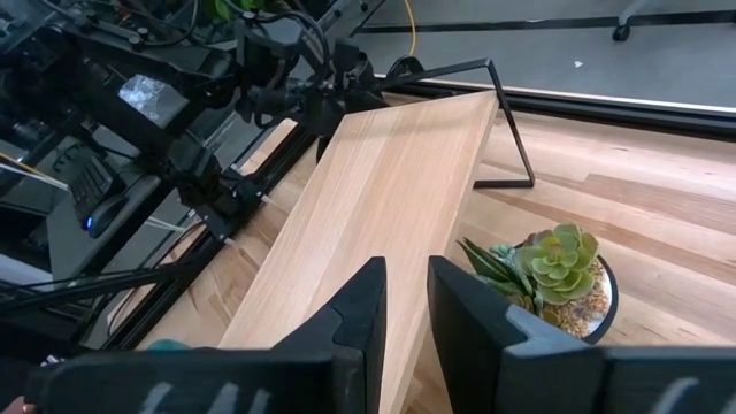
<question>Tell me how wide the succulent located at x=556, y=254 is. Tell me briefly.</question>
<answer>Measured across, the succulent located at x=556, y=254 comes to 6.0 centimeters.</answer>
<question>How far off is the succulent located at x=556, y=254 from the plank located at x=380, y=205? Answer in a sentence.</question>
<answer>The distance of the plank located at x=380, y=205 from the succulent located at x=556, y=254 is about 15.6 centimeters.</answer>
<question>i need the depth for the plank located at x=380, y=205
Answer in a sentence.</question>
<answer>The estimated depth of the plank located at x=380, y=205 from the camera is 34.7 centimeters.</answer>
